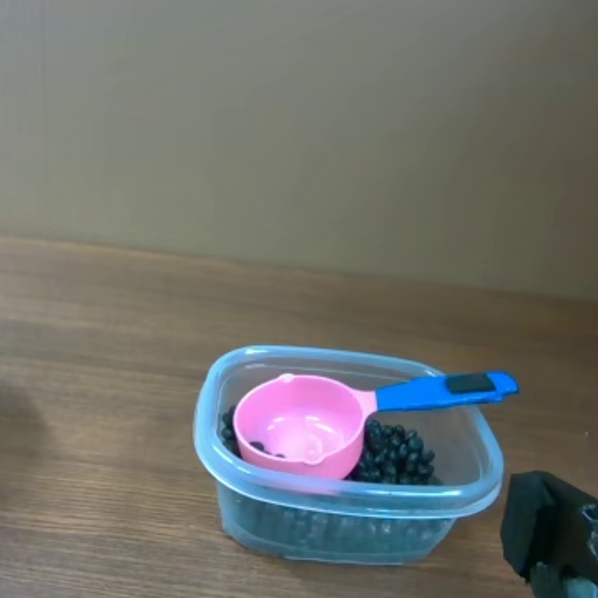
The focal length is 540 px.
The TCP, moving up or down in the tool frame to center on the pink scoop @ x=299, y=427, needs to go 13 cm down.
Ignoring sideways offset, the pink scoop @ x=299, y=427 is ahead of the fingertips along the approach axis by 18 cm.
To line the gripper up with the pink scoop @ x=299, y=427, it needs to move 2 cm to the right.
